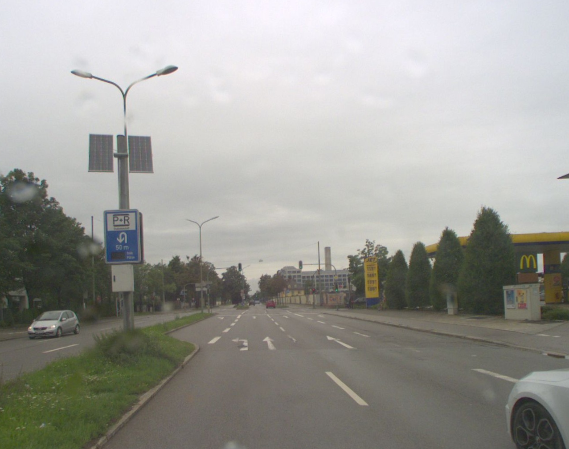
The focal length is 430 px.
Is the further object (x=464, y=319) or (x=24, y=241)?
(x=24, y=241)

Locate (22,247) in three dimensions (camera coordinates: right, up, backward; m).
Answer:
(-21.77, -1.77, -34.01)

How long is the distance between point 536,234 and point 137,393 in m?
35.4

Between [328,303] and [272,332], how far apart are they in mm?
51907

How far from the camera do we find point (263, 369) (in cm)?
935

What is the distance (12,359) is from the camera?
1279 cm

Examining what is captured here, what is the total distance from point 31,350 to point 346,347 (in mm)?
12124

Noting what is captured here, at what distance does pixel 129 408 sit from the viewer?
18.2 feet

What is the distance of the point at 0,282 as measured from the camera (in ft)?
101

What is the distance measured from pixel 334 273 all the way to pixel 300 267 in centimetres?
413

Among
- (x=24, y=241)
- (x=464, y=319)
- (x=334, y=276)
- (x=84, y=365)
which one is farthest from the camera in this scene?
(x=334, y=276)

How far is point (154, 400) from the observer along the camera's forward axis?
625cm

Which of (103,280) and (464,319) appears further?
(103,280)

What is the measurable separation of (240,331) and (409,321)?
10.4 m

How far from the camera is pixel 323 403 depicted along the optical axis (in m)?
6.03

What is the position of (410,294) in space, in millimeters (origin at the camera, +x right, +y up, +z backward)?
(10089, -5773, -35907)

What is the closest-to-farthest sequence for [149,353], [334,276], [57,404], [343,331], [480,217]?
[57,404], [149,353], [343,331], [480,217], [334,276]

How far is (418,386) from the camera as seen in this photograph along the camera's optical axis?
737 cm

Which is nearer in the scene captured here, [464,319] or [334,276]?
[464,319]

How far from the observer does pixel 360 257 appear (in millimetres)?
54939

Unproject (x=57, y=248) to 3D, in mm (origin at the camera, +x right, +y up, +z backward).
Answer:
(-19671, -1969, -35744)

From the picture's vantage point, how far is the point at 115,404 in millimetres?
5168

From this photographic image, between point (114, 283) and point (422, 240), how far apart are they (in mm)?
39582
